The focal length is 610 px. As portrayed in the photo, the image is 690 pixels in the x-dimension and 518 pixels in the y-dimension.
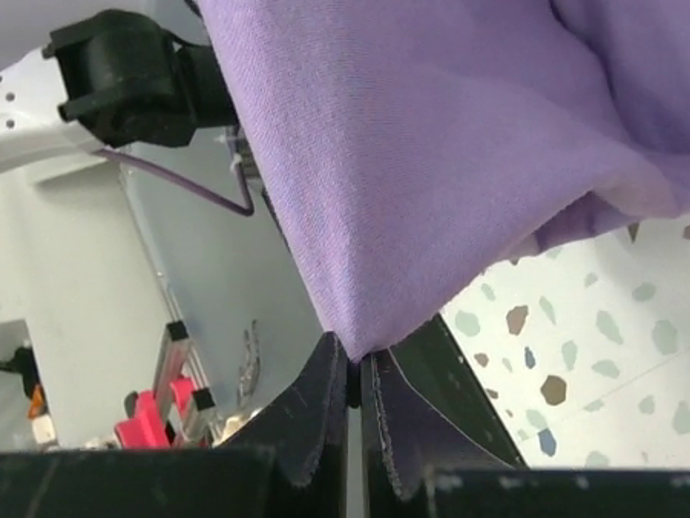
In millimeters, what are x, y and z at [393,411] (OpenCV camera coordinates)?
(7, 23, 90)

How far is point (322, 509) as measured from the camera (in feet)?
0.169

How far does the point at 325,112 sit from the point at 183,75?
345 millimetres

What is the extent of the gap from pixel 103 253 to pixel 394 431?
9.990 feet

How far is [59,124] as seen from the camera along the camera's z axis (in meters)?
0.408

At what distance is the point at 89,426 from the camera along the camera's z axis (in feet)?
8.780

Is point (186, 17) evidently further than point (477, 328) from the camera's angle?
Yes

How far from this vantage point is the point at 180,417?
955 millimetres

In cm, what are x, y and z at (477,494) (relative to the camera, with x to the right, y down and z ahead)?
(0.7, 1.3, 3.2)

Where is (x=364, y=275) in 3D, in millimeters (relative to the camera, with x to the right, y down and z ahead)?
(4, 4, 133)

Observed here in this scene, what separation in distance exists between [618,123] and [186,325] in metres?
0.757

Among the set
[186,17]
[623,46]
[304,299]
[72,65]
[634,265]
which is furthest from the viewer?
[186,17]

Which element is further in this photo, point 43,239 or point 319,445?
point 43,239

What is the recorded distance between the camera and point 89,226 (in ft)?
9.562

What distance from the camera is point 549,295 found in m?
0.294

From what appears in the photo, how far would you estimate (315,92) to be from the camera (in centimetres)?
13.4

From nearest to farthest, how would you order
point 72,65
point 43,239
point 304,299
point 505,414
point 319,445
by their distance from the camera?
1. point 319,445
2. point 505,414
3. point 72,65
4. point 304,299
5. point 43,239

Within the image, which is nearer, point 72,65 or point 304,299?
point 72,65

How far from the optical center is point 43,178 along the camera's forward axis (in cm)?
289.7

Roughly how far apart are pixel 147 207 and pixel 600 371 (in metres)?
0.801

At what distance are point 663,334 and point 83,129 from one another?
14.74 inches

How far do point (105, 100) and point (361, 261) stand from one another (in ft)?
1.084

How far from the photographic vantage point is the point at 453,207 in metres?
0.143
